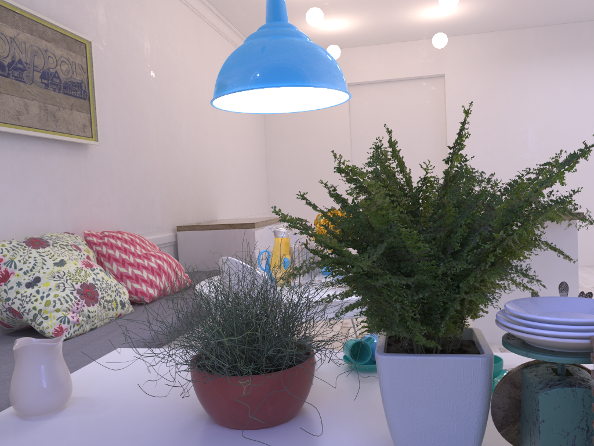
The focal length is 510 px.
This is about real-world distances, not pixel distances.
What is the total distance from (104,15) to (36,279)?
1949 mm

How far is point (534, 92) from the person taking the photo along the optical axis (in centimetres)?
628

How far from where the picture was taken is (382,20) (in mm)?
5707

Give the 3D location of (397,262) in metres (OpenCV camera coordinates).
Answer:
(0.15, 0.06, 0.74)

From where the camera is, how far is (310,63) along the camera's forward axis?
1.85m

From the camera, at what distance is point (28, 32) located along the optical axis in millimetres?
2547

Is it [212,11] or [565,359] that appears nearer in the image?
[565,359]

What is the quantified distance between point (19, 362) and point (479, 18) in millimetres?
6051

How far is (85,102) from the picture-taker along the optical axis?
298 centimetres

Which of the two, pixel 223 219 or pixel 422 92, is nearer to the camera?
pixel 223 219

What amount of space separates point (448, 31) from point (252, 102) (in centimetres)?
476

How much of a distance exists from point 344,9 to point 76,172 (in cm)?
351

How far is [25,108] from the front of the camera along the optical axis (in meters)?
2.51

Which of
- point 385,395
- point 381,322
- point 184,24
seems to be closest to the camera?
point 385,395

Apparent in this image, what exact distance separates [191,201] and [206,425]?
373 centimetres

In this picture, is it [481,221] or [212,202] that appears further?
[212,202]

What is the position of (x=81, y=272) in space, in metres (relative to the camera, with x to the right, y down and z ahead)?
(-0.97, 0.22, 2.32)

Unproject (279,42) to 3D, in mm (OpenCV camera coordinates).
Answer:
(-62, -659, 1875)

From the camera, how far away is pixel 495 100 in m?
6.38

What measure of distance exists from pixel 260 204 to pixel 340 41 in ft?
7.46

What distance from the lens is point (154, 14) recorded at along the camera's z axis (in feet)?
13.1

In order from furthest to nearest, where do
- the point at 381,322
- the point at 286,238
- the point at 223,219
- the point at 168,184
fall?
the point at 223,219, the point at 168,184, the point at 286,238, the point at 381,322

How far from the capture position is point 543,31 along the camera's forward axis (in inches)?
245
